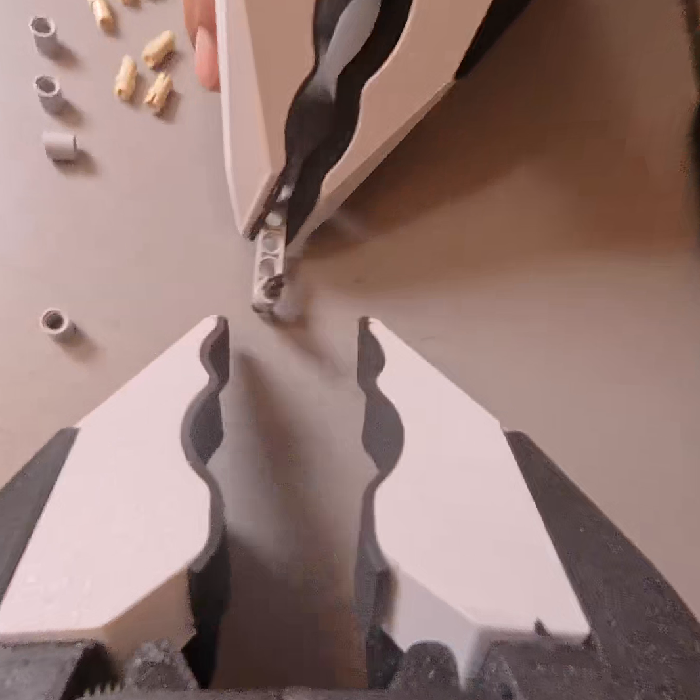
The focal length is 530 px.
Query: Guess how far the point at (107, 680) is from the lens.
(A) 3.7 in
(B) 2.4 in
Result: B
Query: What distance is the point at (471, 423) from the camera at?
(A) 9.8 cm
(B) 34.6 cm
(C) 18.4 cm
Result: A
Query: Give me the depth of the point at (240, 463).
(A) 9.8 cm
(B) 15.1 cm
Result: B
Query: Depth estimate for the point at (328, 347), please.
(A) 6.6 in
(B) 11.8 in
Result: A
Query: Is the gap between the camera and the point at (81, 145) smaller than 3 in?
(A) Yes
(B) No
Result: B
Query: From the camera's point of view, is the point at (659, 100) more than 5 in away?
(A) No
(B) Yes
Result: B
